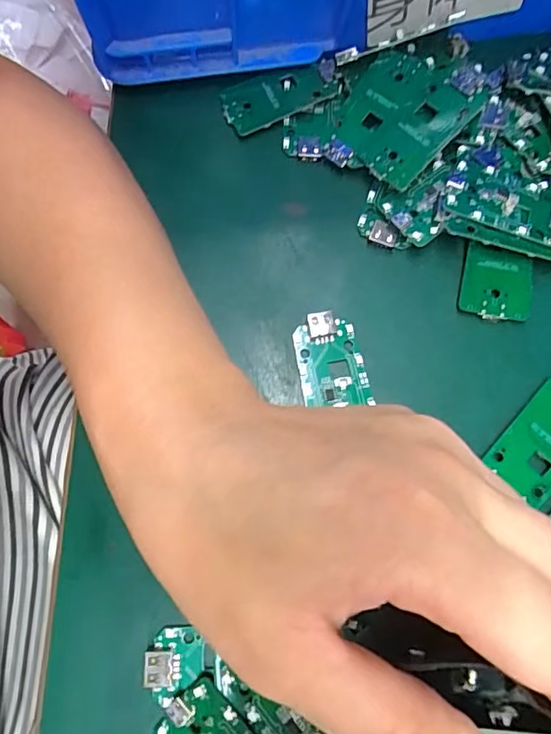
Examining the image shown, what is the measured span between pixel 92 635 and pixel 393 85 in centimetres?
28.8

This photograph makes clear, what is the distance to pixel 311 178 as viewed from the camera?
27.1 centimetres

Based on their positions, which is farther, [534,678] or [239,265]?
[239,265]

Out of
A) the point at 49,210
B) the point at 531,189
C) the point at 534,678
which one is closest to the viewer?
the point at 534,678

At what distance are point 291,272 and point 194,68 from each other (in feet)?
0.40

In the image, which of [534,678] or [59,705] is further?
[59,705]

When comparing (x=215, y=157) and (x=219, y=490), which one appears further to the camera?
(x=215, y=157)

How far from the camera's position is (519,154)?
10.67 inches

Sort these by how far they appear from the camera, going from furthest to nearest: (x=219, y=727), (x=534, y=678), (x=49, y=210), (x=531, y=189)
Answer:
1. (x=531, y=189)
2. (x=219, y=727)
3. (x=49, y=210)
4. (x=534, y=678)

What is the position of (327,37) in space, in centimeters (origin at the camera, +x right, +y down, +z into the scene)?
(2.7, -17.4, 27.6)

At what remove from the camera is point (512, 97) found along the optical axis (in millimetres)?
273

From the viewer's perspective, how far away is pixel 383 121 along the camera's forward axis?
262 millimetres

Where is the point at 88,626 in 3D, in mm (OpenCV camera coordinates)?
(-77, 107, 214)

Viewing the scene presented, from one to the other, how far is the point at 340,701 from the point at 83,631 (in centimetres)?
14.5

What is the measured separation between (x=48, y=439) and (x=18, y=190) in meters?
0.20

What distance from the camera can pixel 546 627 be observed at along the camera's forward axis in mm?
96

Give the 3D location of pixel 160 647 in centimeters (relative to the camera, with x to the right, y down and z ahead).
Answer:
(-4.6, 11.3, 20.9)

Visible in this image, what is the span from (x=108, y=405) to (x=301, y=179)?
0.587ft

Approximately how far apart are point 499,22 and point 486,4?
0.01 metres

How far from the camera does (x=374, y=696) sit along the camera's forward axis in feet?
0.36

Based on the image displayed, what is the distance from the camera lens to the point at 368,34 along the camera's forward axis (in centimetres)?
28.2

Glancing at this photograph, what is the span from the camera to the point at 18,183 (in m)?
0.18

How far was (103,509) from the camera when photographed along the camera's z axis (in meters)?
0.22
